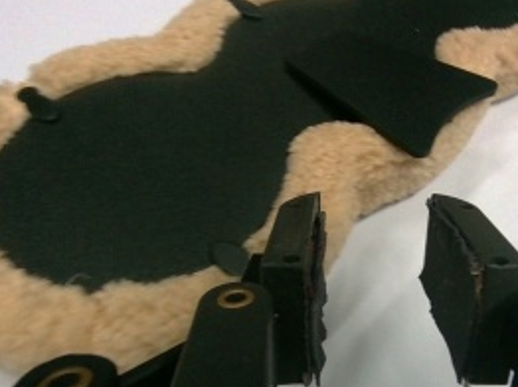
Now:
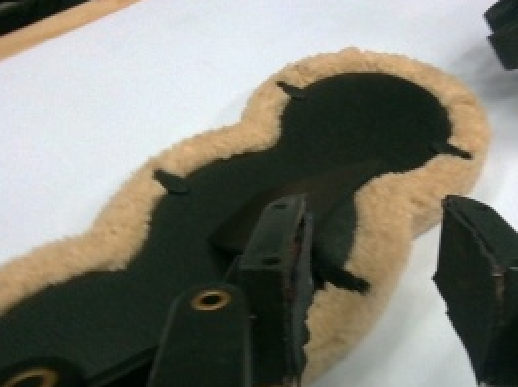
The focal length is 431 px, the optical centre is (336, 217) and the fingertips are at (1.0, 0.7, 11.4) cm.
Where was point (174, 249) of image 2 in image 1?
[248, 63]
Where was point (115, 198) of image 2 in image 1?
[188, 9]
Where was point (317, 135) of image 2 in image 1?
out of view
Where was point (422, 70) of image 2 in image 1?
out of view
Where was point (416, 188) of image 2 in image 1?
[502, 44]
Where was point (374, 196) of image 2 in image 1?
[458, 44]
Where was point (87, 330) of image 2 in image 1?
[156, 118]
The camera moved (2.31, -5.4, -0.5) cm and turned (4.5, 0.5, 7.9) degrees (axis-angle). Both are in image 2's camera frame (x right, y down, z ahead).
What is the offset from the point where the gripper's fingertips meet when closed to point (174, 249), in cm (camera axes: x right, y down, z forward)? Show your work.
Same point in image 1: (248, 63)
Lens distortion: small
Corrected for the turn = (248, 63) rotated by (-4.5, -0.5, -7.9) degrees = (229, 113)
Parallax in y = 113 − 249 = -136 px
Pixels from centre = 113 − 217 = -104 px
Depth = (focal length × move down − pixels from centre × move ahead) / parallax = (431 × (-5.4) − (-104) × (-0.5)) / (-136) = (-2327.4 − 52) / (-136) = -2379.4 / (-136) = 17.5 cm
Right of the camera = (x − centre x) × depth / focal length = (174 − 336) × 17.5 / 431 = -6.6 cm
Down from the camera = (y − centre y) × depth / focal length = (249 − 217) × 17.5 / 431 = 1.3 cm
Offset = (right, down, depth) − fingertips = (-6.6, 1.3, 17.5) − (1.0, 0.7, 11.4) = (-7.6, 0.6, 6.1) cm
If I closed now, would that point be between the fingertips? no
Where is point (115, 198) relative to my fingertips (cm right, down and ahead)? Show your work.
Same point in image 1: (188, 9)
Lens distortion: small
Corrected for the turn = (188, 9) rotated by (-4.5, -0.5, -7.9) degrees = (164, 70)
Parallax in y = 70 − 198 = -128 px
Pixels from centre = 70 − 217 = -147 px
Depth = (focal length × move down − pixels from centre × move ahead) / parallax = (431 × (-5.4) − (-147) × (-0.5)) / (-128) = (-2327.4 − 73.5) / (-128) = -2400.9 / (-128) = 18.8 cm
Right of the camera = (x − centre x) × depth / focal length = (115 − 336) × 18.8 / 431 = -9.6 cm
Down from the camera = (y − centre y) × depth / focal length = (198 − 217) × 18.8 / 431 = -0.8 cm
Offset = (right, down, depth) − fingertips = (-9.6, -0.8, 18.8) − (1.0, 0.7, 11.4) = (-10.6, -1.5, 7.4) cm
If I closed now, would that point be between the fingertips? no
